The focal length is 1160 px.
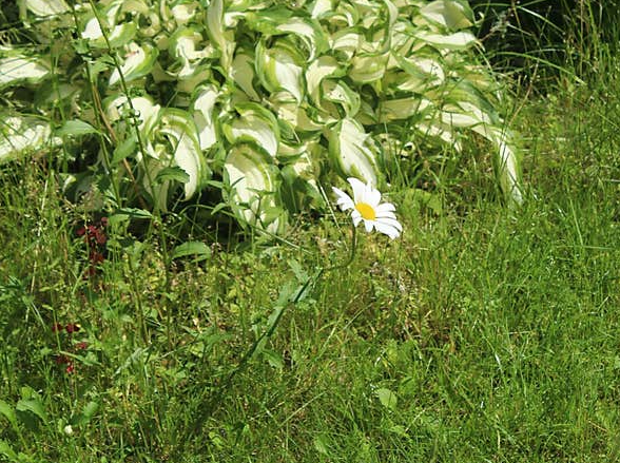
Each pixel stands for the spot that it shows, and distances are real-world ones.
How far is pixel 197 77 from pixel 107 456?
110cm

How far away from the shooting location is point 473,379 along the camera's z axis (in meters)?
2.47

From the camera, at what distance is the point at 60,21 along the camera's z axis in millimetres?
3192

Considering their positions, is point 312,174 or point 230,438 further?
point 312,174

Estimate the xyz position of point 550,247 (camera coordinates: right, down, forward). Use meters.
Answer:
(0.57, 0.04, 2.75)

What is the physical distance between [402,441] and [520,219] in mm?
754

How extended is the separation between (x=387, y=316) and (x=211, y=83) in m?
0.81

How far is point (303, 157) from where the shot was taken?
3008 millimetres

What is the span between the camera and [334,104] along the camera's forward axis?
3.14m

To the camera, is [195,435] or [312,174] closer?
[195,435]

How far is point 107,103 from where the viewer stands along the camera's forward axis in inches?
113

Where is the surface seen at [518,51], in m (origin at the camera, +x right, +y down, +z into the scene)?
(0.70, -0.61, 3.92)

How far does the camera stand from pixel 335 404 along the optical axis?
7.92 feet

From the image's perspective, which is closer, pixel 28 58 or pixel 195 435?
pixel 195 435

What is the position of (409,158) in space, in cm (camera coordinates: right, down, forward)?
(28, -20, 326)

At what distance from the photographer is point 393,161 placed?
310 cm

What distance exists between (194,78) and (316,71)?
0.33 metres

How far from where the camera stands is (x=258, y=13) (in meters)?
3.06

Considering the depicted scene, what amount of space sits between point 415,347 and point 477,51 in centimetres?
151

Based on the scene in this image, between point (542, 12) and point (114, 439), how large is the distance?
7.61 feet

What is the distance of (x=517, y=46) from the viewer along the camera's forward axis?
3.92 metres
